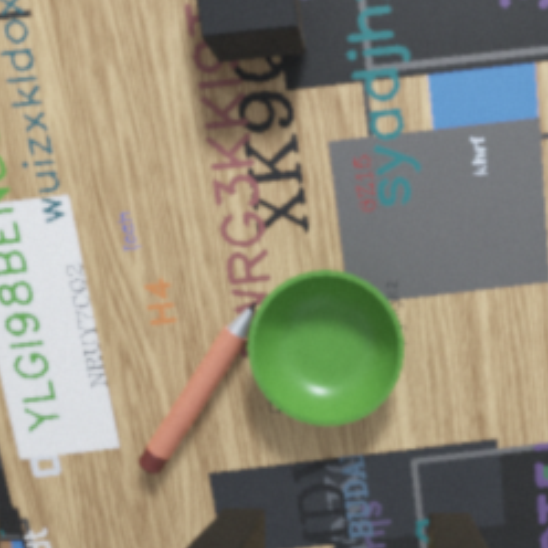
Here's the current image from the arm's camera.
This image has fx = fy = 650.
Seen from the camera, the spot at (x=471, y=334) lies at a depth of 36.4 centimeters.
Measured from the camera, the marker at pixel (x=197, y=392) is 37.3 centimeters away.
The estimated distance from the spot at (x=447, y=348) to the marker at pixel (x=197, y=392) is 14.5 centimeters.
The bowl at pixel (x=325, y=348) has a depth from the camera of 37.3 centimeters.
The scene depth at the spot at (x=76, y=89) is 39.9 centimeters.
The photo places the spot at (x=447, y=348) at a depth of 36.6 centimeters.
The real-world distance between the bowl at pixel (x=325, y=348) and the spot at (x=507, y=286) is approximately 11.0 centimeters.
